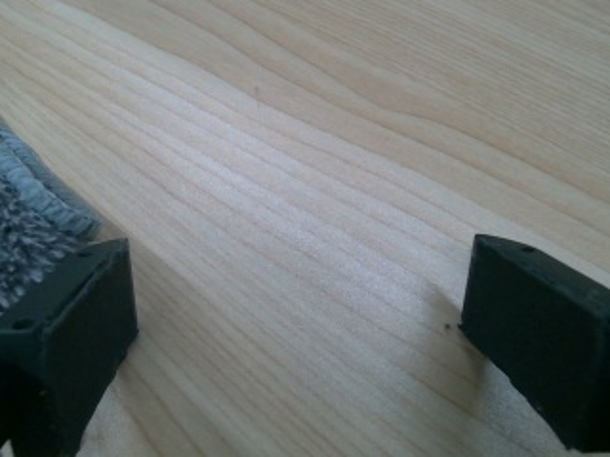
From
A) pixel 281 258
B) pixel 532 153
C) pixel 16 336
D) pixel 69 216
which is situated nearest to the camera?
pixel 16 336

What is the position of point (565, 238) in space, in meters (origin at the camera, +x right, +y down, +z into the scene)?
(0.071, 0.003, 0.121)

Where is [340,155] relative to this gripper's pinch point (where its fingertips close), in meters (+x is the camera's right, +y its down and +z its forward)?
(0.013, -0.029, 0.017)

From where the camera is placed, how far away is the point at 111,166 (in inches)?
4.74

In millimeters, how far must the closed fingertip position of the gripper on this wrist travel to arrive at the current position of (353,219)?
19

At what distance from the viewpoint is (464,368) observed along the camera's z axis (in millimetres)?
101

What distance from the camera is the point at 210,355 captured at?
9.7 cm

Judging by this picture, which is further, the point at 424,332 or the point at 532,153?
the point at 532,153

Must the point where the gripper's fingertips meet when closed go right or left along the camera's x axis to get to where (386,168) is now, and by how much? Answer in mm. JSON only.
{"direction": "right", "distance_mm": 26}

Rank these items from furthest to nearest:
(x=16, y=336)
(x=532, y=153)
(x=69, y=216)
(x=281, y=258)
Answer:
(x=532, y=153)
(x=281, y=258)
(x=69, y=216)
(x=16, y=336)

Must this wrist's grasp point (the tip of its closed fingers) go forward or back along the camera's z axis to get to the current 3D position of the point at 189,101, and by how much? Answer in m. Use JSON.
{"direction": "forward", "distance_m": 0.023}

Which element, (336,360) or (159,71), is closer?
(336,360)

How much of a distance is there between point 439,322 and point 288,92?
8.7 cm

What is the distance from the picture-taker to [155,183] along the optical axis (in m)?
0.119

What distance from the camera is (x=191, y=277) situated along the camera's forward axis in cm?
10.6

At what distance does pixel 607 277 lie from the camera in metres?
0.116

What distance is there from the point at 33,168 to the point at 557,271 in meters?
0.129

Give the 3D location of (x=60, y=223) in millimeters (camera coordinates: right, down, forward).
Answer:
(-53, -1, 85)

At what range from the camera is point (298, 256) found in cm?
11.1

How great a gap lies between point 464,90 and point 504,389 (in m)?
0.097

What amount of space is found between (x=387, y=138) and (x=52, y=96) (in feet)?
0.369

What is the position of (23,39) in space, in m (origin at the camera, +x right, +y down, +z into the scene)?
(-0.105, -0.071, 0.145)

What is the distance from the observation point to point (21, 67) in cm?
13.7

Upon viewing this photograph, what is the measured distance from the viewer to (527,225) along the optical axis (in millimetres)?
122

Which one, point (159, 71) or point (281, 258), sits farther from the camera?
point (159, 71)

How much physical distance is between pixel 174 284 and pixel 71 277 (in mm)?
39

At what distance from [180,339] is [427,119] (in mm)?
103
